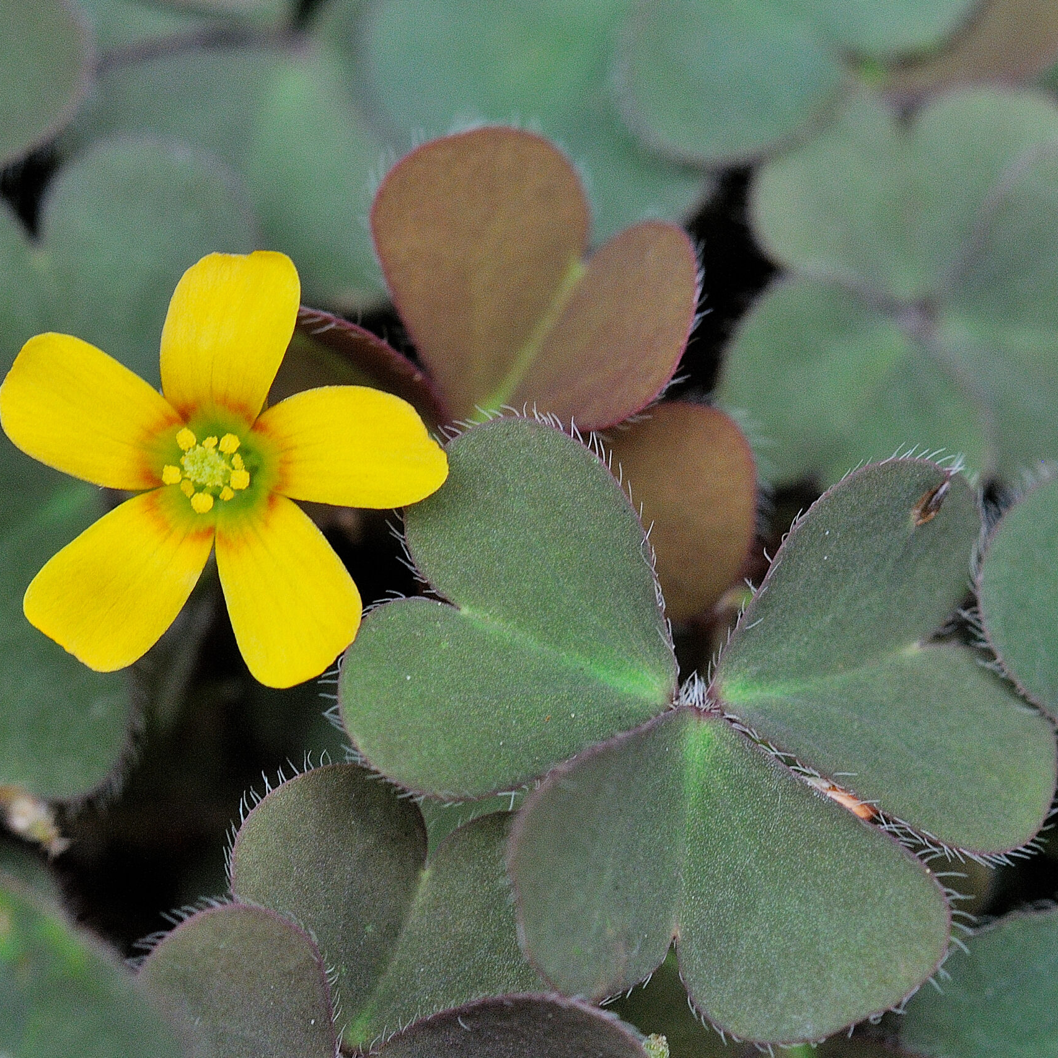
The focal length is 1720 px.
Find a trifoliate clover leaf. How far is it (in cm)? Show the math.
Location: (690, 755)
Edges: (392, 603), (1020, 844)
Span in the image = √((1020 - 392)² + (844 - 603)²) = 673 px
True span ≈ 1.7 cm
Depth = focal length · true span / span in the image = 1720 · 1.7 / 673 = 4.3 cm
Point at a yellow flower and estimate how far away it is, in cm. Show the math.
Location: (209, 476)
Edges: (187, 270), (260, 679)
Span in the image = √((260 - 187)² + (679 - 270)²) = 415 px
True span ≈ 1.1 cm
Depth = focal length · true span / span in the image = 1720 · 1.1 / 415 = 4.6 cm
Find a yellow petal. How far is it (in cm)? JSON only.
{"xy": [352, 447], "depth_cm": 4.4}
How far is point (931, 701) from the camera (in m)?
0.05
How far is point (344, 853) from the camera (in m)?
0.04
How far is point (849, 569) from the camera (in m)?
0.05
